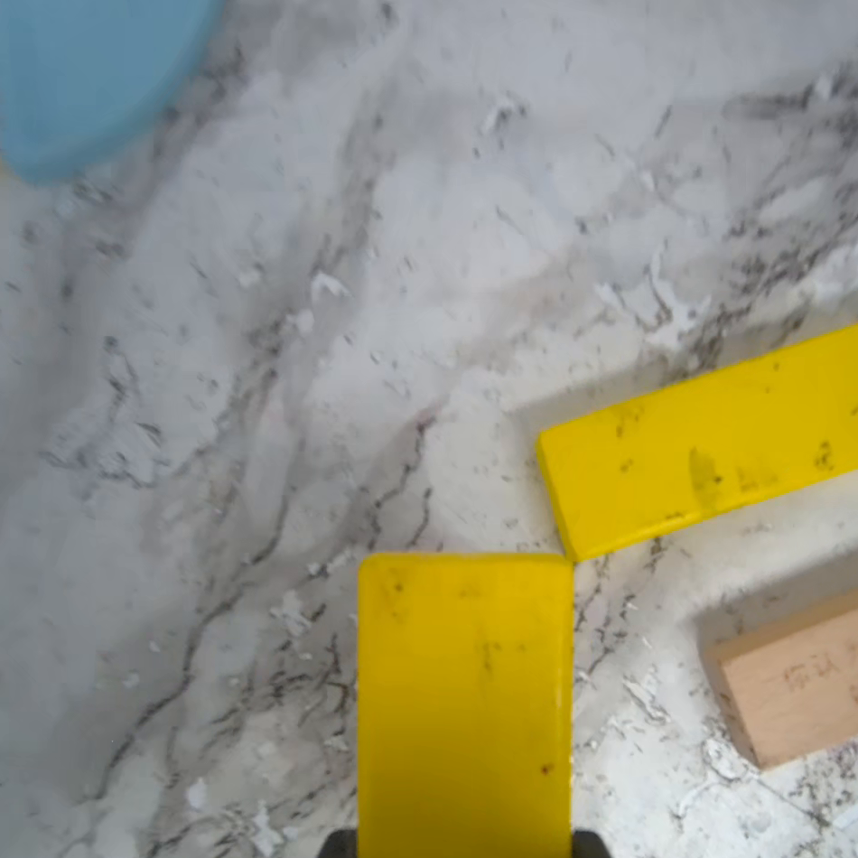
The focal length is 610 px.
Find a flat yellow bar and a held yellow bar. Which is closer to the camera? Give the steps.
Flat yellow bar: at (747, 432), depth ≈ 13.7 cm
Held yellow bar: at (462, 712), depth ≈ 7.5 cm
Compare the depths: 7.5 < 13.7
Answer: held yellow bar
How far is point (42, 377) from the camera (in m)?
0.161
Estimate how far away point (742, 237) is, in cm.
15.4
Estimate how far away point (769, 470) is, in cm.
13.7
